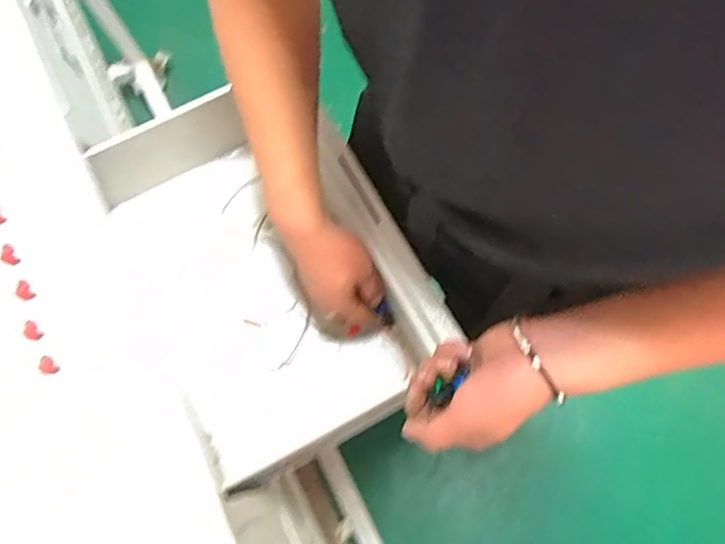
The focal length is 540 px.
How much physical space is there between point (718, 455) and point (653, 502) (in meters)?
0.227

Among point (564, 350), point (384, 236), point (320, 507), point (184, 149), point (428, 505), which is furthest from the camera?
point (428, 505)

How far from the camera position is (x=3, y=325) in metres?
0.421

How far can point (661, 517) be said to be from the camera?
1450 mm

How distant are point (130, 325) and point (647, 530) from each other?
1.486 metres

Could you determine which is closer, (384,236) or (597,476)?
(384,236)

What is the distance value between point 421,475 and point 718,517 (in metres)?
0.833

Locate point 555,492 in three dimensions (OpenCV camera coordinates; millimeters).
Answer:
(526, 601, 1460)

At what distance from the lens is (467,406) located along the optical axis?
1.231ft

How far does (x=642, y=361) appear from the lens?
35.8 cm

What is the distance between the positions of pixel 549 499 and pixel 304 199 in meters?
1.319

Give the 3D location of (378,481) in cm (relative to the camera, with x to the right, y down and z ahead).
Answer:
(3.8, 50.3, 130.2)

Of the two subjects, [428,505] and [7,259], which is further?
[428,505]

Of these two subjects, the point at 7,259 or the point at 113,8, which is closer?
the point at 7,259

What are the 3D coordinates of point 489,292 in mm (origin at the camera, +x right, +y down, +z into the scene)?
(119, 19, 504)

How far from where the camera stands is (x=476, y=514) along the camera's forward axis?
1.419m

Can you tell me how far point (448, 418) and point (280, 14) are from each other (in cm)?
33.1

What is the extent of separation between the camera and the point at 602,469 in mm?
1468

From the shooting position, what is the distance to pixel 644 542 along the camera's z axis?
1436mm

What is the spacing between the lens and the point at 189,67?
1876 millimetres

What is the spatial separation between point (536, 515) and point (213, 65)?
1.787m

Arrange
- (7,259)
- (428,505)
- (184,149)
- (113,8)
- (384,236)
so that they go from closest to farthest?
1. (7,259)
2. (384,236)
3. (184,149)
4. (428,505)
5. (113,8)

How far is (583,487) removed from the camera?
146.4 cm
